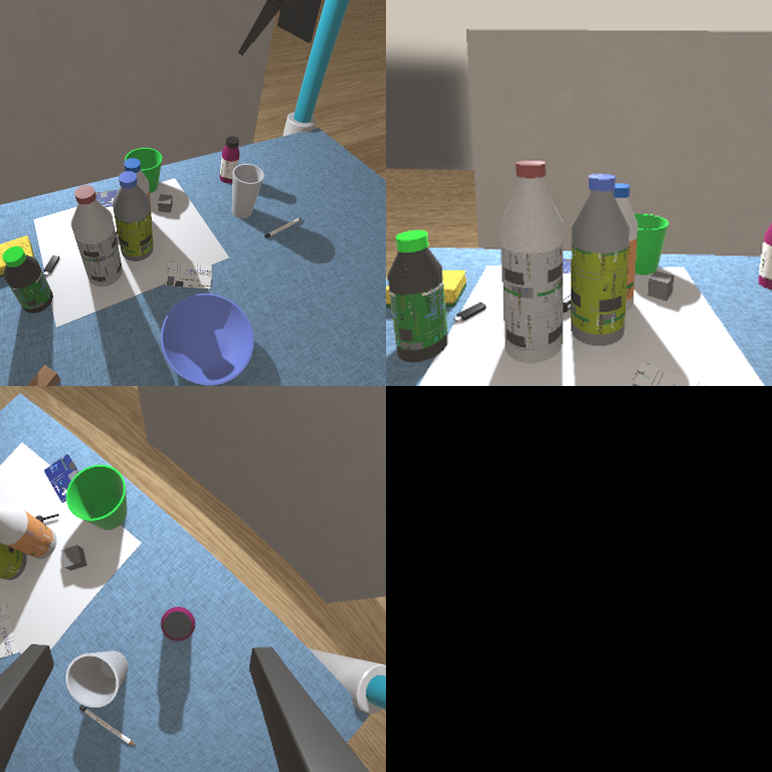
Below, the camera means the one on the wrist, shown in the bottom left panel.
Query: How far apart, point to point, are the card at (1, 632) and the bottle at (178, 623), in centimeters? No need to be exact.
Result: 33 cm.
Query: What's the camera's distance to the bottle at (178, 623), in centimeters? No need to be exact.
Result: 31 cm.
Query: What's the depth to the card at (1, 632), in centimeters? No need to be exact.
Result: 41 cm.
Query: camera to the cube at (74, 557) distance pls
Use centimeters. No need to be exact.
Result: 40 cm.
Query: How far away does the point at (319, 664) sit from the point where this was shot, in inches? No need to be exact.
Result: 17 in.
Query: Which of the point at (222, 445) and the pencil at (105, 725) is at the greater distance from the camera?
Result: The point at (222, 445).
